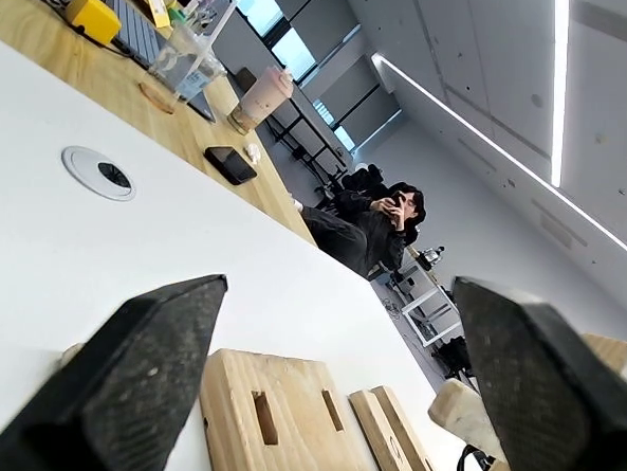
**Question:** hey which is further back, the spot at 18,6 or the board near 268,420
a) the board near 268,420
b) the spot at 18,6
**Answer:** b

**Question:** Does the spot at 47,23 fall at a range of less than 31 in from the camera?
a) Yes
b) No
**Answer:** a

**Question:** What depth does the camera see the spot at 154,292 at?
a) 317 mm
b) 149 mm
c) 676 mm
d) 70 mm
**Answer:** d

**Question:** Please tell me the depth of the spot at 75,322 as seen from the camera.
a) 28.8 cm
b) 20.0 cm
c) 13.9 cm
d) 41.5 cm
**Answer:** b

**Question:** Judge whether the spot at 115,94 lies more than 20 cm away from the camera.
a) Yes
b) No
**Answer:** a

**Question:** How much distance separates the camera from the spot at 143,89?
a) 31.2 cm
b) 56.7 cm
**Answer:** b

